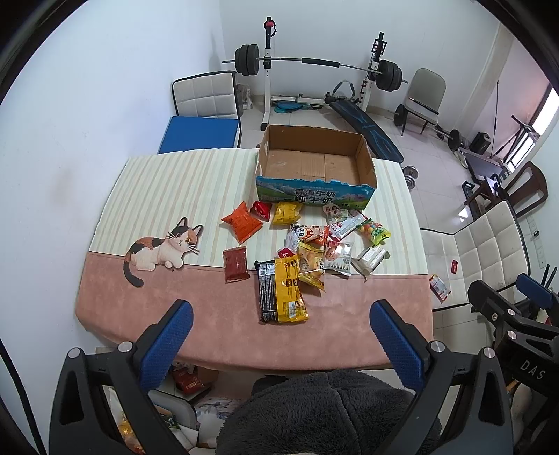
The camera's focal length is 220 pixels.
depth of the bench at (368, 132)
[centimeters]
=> around 162.7 centimeters
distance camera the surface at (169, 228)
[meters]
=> around 0.603 meters
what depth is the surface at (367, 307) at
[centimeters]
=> around 51.3 centimeters
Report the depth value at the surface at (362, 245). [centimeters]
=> around 59.5 centimeters
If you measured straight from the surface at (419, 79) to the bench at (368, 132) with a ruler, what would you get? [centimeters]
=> around 92.1 centimeters
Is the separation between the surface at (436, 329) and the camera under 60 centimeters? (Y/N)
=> N
